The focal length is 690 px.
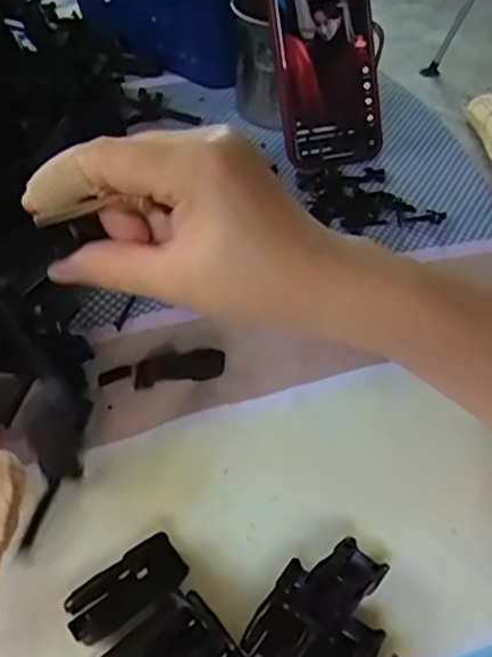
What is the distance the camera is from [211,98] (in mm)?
608

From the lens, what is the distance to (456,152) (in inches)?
20.83

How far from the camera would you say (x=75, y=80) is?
0.556m

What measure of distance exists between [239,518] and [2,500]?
12.6 centimetres

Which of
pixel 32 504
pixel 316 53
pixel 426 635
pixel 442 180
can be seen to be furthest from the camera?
pixel 442 180

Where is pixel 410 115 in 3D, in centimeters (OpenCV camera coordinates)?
(14.4, -18.7, 58.8)

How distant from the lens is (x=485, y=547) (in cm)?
29.8

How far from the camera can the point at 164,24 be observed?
0.611 metres

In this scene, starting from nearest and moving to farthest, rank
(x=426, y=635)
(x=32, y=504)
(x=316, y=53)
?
(x=426, y=635), (x=32, y=504), (x=316, y=53)

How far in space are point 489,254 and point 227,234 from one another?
0.246 meters

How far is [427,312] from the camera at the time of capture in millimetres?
274

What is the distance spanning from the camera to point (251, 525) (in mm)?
304

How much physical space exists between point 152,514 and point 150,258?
118mm

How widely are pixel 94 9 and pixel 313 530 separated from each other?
0.604 metres

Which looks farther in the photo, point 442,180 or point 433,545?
point 442,180

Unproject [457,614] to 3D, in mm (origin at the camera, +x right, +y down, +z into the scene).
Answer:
(84, 113, 277)

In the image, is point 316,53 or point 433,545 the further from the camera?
point 316,53

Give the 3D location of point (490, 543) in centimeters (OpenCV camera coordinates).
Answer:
(10.6, 9.3, 29.9)

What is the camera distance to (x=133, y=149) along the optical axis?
9.62 inches

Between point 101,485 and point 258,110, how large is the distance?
0.360 m

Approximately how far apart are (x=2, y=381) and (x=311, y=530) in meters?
0.167

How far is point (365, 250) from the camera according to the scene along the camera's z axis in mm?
272

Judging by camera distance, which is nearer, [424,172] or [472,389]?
[472,389]
